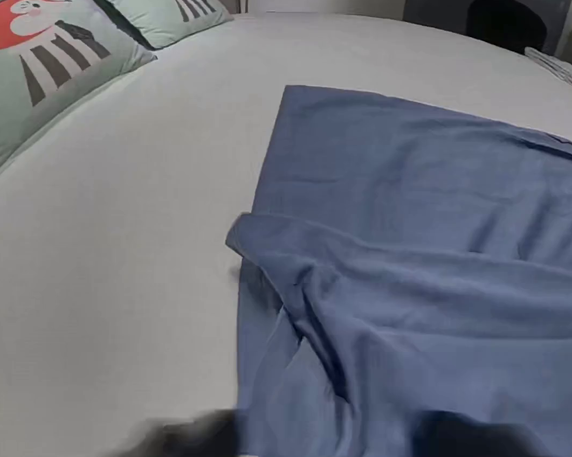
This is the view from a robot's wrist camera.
**Question:** Does the surface at x=247, y=240 appear deeper in the image than the surface at x=355, y=160? (yes/no)
**Answer:** no

**Question:** What distance separates the surface at x=283, y=410 from the camera in cm?
**Answer:** 11.8 centimeters

**Question:** is the surface at x=236, y=132 nearer to camera compared to the surface at x=536, y=223
(yes/no)
**Answer:** no

**Question:** I want to know how far the surface at x=280, y=183 is from the camera. [cm]
**Answer:** 21.8 centimeters

**Question:** In this photo, does the surface at x=227, y=253 lie less than 11 centimeters from the point the shot was taken from? (yes/no)
**Answer:** no

